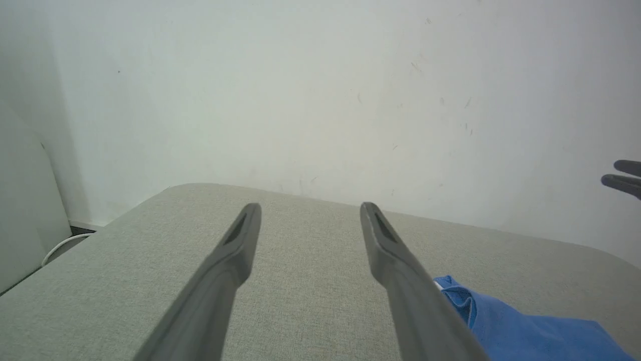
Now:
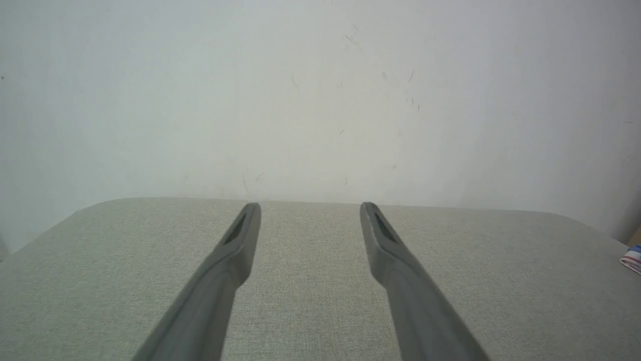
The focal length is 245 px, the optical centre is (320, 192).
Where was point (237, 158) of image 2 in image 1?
[298, 160]
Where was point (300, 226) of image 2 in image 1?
[357, 224]
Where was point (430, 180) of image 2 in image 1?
[474, 202]
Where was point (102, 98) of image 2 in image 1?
[196, 97]
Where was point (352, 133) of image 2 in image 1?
[404, 149]
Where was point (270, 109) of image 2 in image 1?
[334, 120]
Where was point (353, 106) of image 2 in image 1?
[409, 125]
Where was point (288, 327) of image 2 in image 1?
[357, 296]
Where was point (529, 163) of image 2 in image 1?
[576, 197]
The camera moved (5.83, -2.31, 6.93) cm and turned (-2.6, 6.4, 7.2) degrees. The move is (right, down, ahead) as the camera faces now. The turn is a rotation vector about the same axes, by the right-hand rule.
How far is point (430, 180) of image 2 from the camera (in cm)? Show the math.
In image 1: (474, 202)
Lens distortion: small
With the camera's turn undone = (474, 202) rotated by (2.6, -6.4, -7.2) degrees = (438, 174)
Shift in x = 438 - 430 = 8 px, too small to triangulate
Depth ≈ 68.1 cm
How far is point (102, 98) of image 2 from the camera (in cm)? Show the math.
In image 1: (196, 97)
Lens distortion: too large to triangulate
Depth ≈ 54.3 cm
